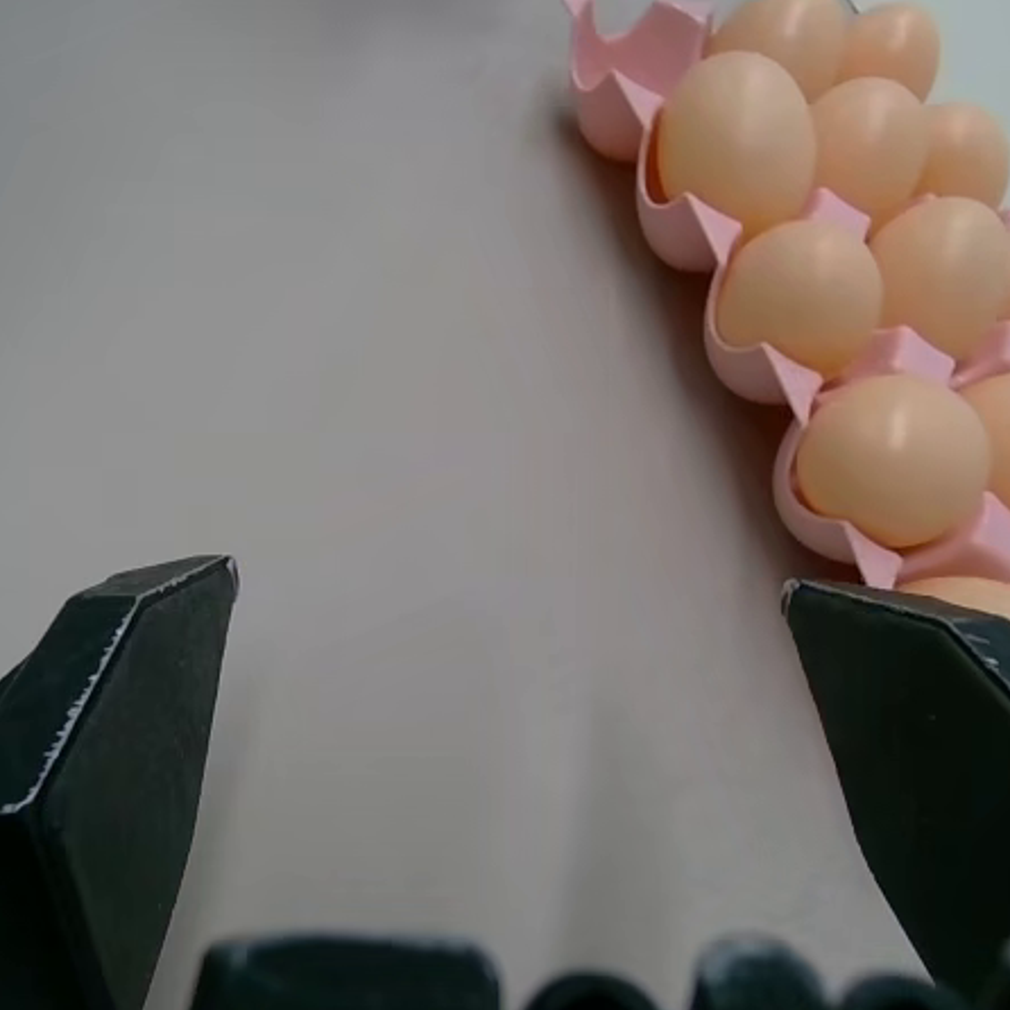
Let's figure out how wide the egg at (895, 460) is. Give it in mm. 42 mm
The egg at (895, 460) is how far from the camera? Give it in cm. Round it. 19 cm
